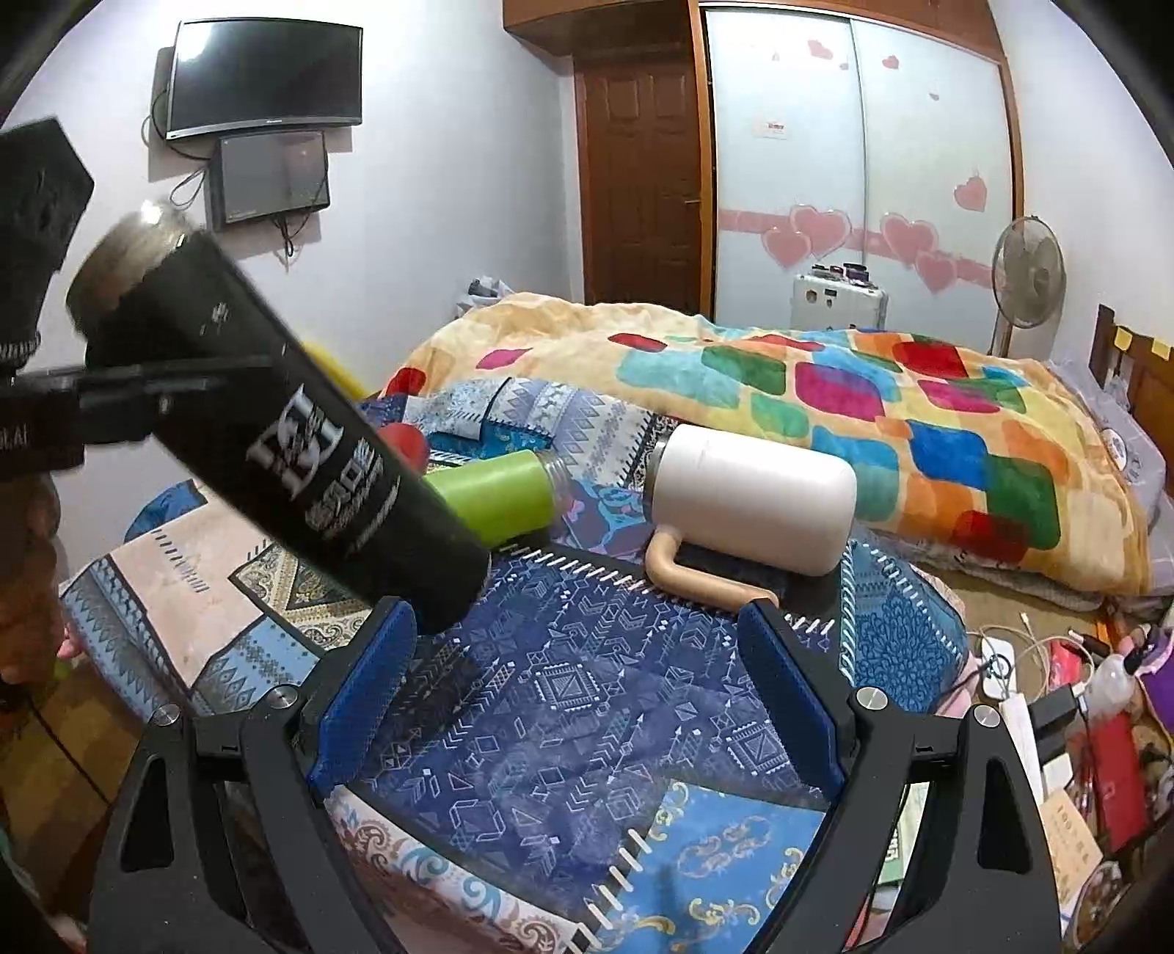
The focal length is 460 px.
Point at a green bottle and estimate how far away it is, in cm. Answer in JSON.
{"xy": [492, 492], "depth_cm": 31.2}
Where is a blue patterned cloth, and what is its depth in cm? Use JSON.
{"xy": [588, 705], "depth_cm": 21.8}
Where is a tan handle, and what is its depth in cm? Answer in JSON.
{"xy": [698, 585], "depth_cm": 27.3}
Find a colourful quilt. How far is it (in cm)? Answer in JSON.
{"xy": [844, 412], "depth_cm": 61.2}
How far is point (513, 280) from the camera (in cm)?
226.0
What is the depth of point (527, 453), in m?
0.34
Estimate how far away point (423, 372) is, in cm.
83.9
